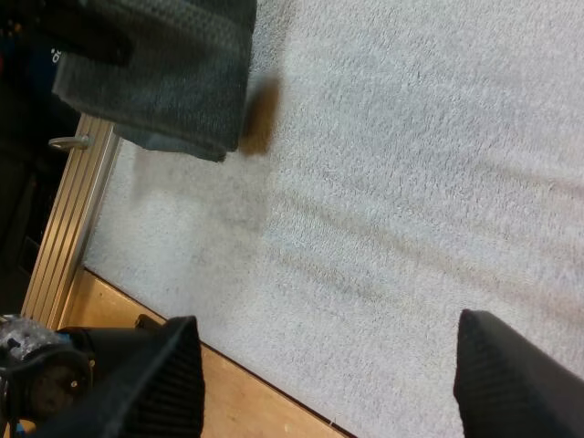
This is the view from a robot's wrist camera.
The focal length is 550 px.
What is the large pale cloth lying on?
The pale cloth is lying on a wooden surface.
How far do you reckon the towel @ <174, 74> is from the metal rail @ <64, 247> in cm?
35.8 cm.
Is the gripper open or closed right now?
It looks open.
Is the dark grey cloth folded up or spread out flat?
The dark grey cloth looks folded up.
